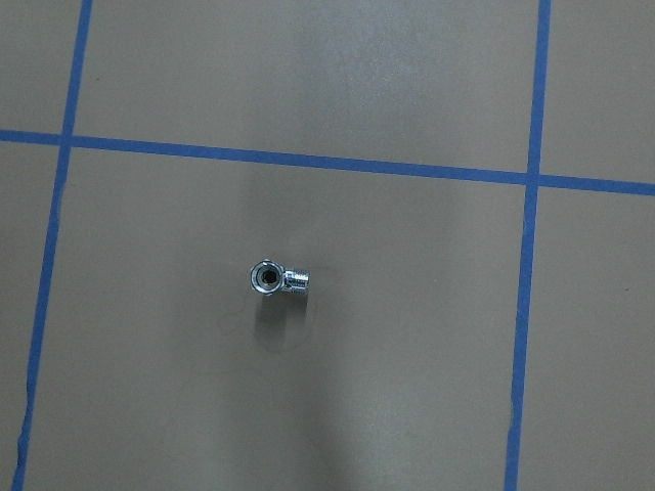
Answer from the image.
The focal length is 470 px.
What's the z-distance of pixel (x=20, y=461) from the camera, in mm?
393 mm

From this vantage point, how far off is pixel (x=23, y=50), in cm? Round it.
42 cm

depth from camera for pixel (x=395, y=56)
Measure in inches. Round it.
16 in

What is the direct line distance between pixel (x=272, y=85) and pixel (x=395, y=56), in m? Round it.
0.11 m

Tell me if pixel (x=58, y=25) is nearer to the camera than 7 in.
no

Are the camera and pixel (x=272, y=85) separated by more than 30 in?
no

